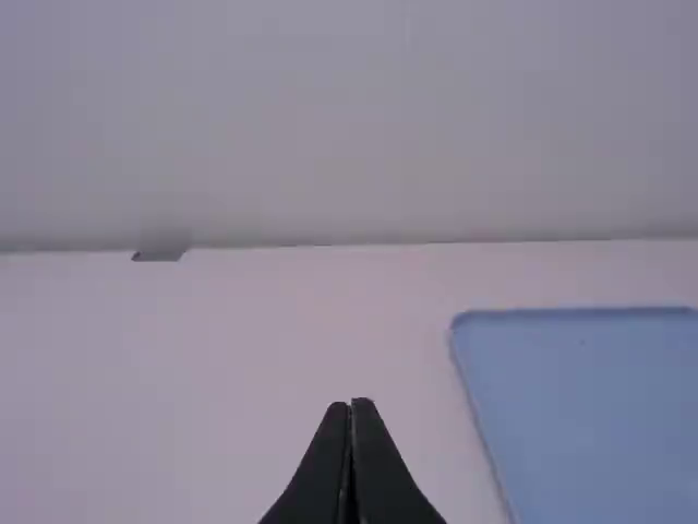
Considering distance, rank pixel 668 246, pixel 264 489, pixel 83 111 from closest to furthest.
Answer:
pixel 264 489
pixel 83 111
pixel 668 246

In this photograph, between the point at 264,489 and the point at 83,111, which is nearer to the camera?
the point at 264,489

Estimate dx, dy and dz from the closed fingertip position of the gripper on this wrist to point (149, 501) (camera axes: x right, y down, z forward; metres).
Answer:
(-0.132, 0.119, 0.183)

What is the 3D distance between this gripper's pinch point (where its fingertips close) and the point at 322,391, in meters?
0.273

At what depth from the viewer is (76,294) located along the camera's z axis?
484 mm

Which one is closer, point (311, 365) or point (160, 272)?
point (311, 365)

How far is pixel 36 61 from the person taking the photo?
0.484 m

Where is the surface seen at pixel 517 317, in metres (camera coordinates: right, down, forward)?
(0.172, 0.051, 0.439)

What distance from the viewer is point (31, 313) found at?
45.2cm

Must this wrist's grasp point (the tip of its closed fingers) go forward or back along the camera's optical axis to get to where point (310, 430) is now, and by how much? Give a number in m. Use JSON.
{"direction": "forward", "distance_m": 0.230}

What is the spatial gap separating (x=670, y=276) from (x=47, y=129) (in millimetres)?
779

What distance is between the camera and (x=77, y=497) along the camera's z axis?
28.1 centimetres

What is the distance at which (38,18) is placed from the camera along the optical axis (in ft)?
1.519

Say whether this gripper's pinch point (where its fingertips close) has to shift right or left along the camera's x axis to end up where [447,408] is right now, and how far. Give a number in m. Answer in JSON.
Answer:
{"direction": "right", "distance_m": 0.077}

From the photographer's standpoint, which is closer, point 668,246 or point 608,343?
point 608,343

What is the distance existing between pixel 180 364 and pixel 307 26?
0.382 metres

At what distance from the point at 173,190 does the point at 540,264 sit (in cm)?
48.2

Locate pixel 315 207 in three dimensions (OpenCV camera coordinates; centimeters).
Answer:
(-4.7, -8.0, 58.4)

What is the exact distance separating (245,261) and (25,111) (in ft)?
1.042

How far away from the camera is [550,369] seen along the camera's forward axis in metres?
0.377

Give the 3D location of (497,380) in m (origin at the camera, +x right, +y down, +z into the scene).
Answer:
(0.127, 0.097, 0.367)

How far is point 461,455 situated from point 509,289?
234mm

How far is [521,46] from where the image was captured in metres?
0.490

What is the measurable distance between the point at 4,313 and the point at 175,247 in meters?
0.202

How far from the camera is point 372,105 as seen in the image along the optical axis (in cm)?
51.8

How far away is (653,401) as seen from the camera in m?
0.345

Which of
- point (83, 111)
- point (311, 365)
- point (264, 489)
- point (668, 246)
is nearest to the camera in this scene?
point (264, 489)
